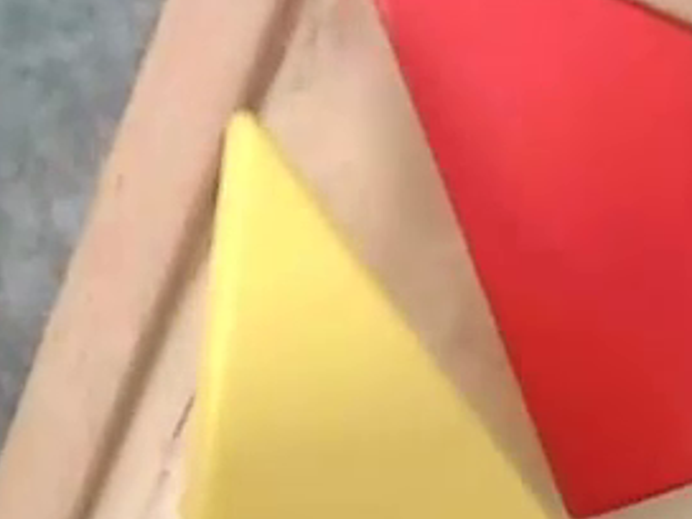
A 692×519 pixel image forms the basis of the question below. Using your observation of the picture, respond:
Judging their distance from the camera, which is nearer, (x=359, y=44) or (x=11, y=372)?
(x=359, y=44)

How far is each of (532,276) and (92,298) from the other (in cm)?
4.5

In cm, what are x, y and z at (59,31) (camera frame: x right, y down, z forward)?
(-3.1, -2.4, 12.6)

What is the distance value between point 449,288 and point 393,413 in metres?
0.025

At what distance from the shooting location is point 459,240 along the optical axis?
0.386 feet

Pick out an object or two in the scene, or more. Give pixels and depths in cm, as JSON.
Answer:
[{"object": "square wooden tray", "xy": [115, 245], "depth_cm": 11.8}]

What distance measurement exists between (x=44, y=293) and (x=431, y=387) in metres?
0.055

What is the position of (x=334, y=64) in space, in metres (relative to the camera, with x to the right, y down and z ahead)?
(-0.001, -0.019, 0.115)

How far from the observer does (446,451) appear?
9.8cm

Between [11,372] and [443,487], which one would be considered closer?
[443,487]

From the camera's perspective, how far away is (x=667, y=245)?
0.377ft

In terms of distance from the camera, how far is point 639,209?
0.375 ft

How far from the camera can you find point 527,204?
11.5cm

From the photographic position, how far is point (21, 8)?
0.125 m

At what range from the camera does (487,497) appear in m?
0.100

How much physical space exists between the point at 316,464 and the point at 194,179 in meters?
0.035

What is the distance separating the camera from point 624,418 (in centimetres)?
11.9
